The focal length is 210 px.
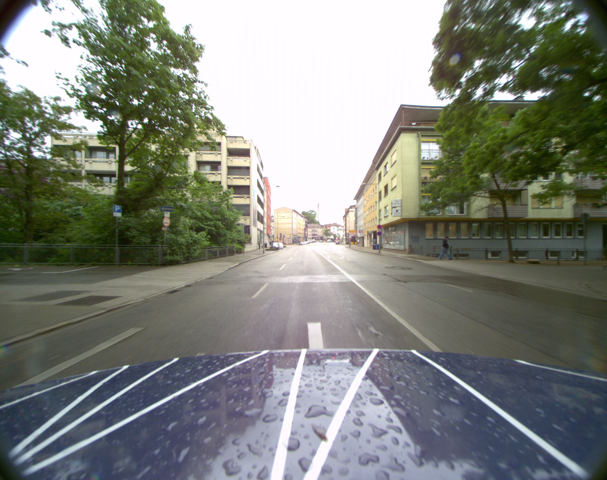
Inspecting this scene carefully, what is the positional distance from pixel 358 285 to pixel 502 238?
82.3 feet

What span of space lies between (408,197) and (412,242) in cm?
483

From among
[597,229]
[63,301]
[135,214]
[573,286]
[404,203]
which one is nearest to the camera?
[63,301]

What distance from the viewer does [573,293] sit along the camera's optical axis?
6.95 m

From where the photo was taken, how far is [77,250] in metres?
12.2

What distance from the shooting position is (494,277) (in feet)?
32.3

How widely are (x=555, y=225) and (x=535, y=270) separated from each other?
25.5 metres

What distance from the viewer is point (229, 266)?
556 inches

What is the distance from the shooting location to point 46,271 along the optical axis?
10.9 metres

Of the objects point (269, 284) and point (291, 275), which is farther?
point (291, 275)

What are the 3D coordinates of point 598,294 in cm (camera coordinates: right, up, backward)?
(912, -162, -662)

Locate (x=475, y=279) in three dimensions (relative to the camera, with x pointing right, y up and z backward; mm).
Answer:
(7553, -1631, -9456)

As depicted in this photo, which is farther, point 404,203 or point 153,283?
point 404,203

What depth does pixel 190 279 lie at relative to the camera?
33.1 ft

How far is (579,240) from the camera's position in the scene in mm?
23588

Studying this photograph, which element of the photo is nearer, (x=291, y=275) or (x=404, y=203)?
(x=291, y=275)

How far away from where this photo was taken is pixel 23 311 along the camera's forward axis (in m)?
5.24

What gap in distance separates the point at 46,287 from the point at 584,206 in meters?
40.9

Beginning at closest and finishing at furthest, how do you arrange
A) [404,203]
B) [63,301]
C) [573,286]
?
[63,301] → [573,286] → [404,203]

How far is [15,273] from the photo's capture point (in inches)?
398

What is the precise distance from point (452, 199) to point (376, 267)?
686 cm

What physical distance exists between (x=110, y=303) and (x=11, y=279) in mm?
7204

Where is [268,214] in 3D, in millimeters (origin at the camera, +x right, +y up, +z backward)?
(-9764, 7612, -57971)
